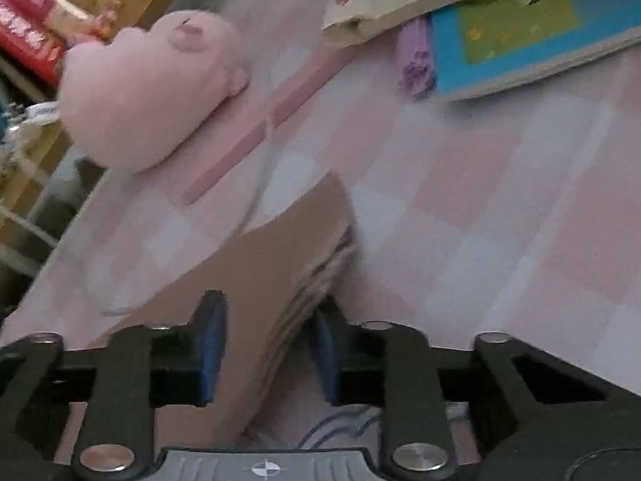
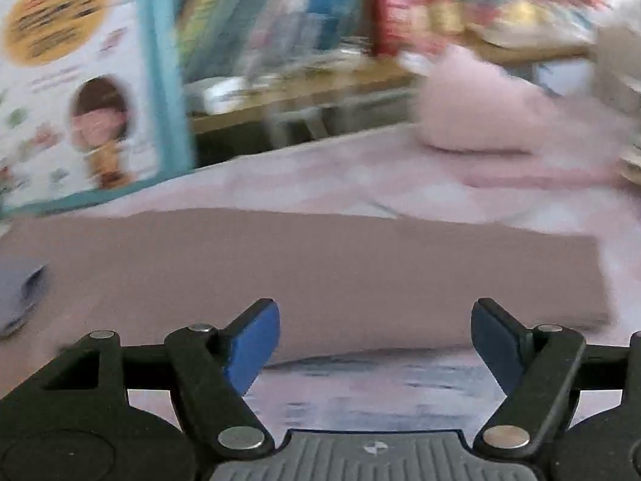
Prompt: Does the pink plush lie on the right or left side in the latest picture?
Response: right

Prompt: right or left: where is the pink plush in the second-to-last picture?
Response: left

